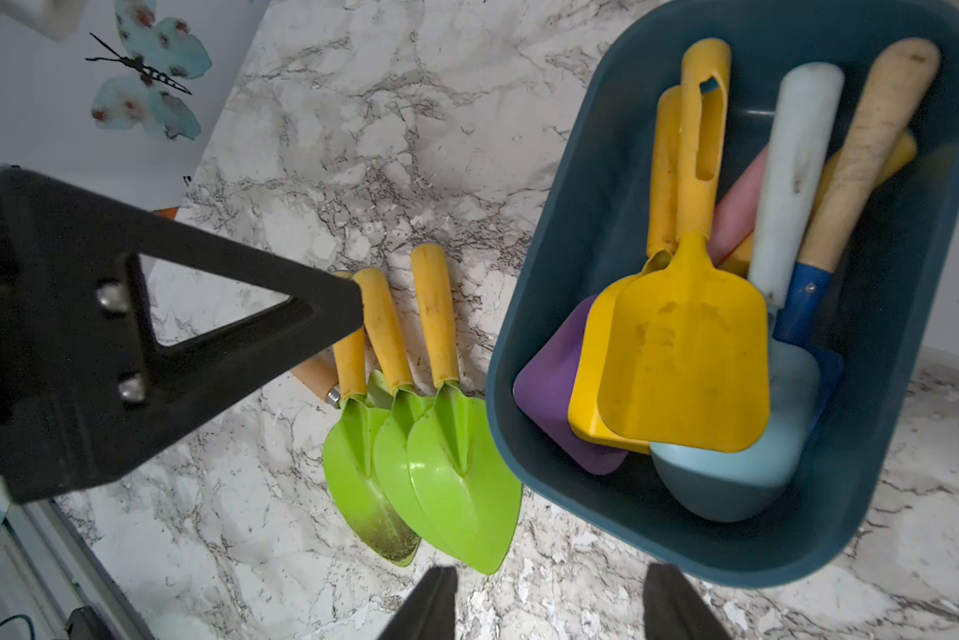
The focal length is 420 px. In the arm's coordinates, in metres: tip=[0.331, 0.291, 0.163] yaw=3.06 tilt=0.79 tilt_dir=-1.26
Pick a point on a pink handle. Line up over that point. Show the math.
Pink handle: at (734, 214)
Where the gripper would land: (617, 539)
Error right in the image ≈ 0.060 m
Error up in the image ≈ 0.145 m
Image right, in the arm's axes = (cos(yaw), sin(yaw)) = (cos(3.06), sin(3.06)) = (-0.997, 0.082)
Image up, in the arm's axes = (-sin(yaw), cos(yaw)) = (-0.082, -0.997)
Move = error right · image right + error up · image up = 0.060 · (-0.997, 0.082) + 0.145 · (-0.082, -0.997) = (-0.072, -0.140) m
Goal = tip + move = (0.331, 0.291) + (-0.072, -0.140) = (0.259, 0.151) m
Distance to move = √((-0.072)² + (-0.140)²) = 0.157 m
Lined up before the move (within 0.02 m)? 0.157 ≥ 0.02, so no
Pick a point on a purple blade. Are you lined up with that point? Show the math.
Purple blade: at (543, 386)
Where the gripper would land: (617, 539)
Error right in the image ≈ -0.043 m
Error up in the image ≈ 0.067 m
Image right, in the arm's axes = (cos(yaw), sin(yaw)) = (cos(3.06), sin(3.06)) = (-0.997, 0.082)
Image up, in the arm's axes = (-sin(yaw), cos(yaw)) = (-0.082, -0.997)
Move = error right · image right + error up · image up = -0.043 · (-0.997, 0.082) + 0.067 · (-0.082, -0.997) = (0.037, -0.070) m
Goal = tip + move = (0.331, 0.291) + (0.037, -0.070) = (0.368, 0.221) m
Distance to move = √(0.037² + (-0.070)²) = 0.079 m
Lined up (within 0.02 m)? 0.079 ≥ 0.02, so no
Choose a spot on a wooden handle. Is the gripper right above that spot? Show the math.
Wooden handle: at (906, 65)
Where the gripper would land: (617, 539)
Error right in the image ≈ 0.125 m
Error up in the image ≈ 0.174 m
Image right, in the arm's axes = (cos(yaw), sin(yaw)) = (cos(3.06), sin(3.06)) = (-0.997, 0.082)
Image up, in the arm's axes = (-sin(yaw), cos(yaw)) = (-0.082, -0.997)
Move = error right · image right + error up · image up = 0.125 · (-0.997, 0.082) + 0.174 · (-0.082, -0.997) = (-0.139, -0.163) m
Goal = tip + move = (0.331, 0.291) + (-0.139, -0.163) = (0.192, 0.128) m
Distance to move = √((-0.139)² + (-0.163)²) = 0.214 m
Lined up (within 0.02 m)? 0.214 ≥ 0.02, so no
